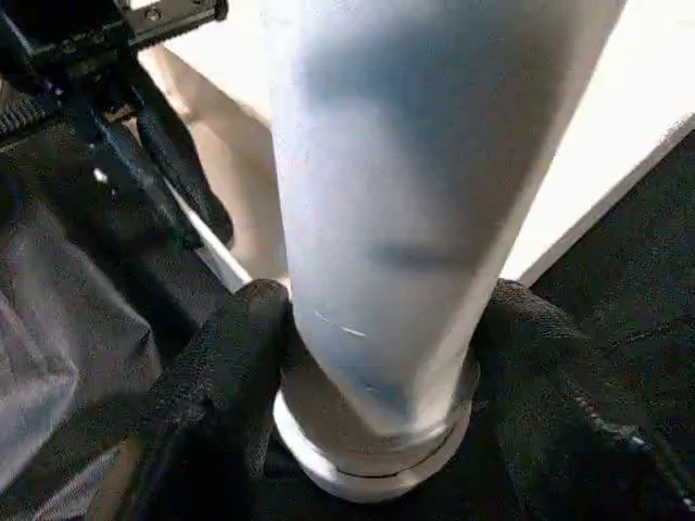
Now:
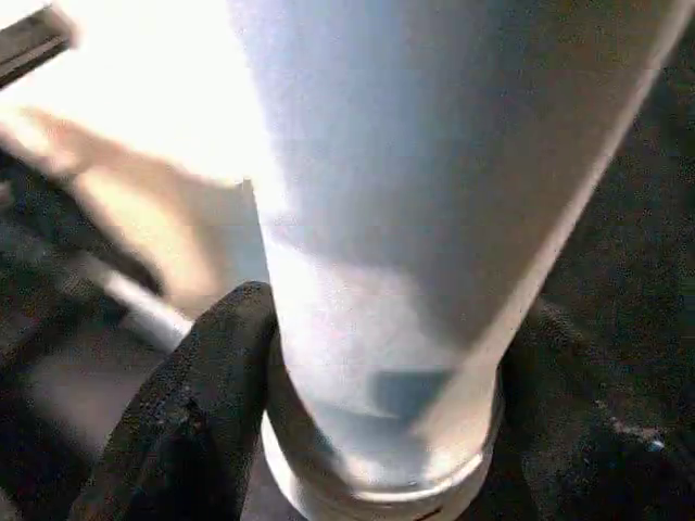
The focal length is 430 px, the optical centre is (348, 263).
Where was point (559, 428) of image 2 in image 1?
on the gripper
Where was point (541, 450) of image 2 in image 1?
on the gripper
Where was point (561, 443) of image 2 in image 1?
on the gripper
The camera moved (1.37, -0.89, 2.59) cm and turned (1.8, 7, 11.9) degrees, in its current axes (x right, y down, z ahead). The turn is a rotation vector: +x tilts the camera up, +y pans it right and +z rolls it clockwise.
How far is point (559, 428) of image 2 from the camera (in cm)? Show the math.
Same point in image 1: it moves with the camera, so can't triangulate
Estimated depth ≈ 7.1 cm
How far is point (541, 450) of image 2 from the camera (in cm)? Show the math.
Same point in image 1: it moves with the camera, so can't triangulate
Estimated depth ≈ 7.4 cm
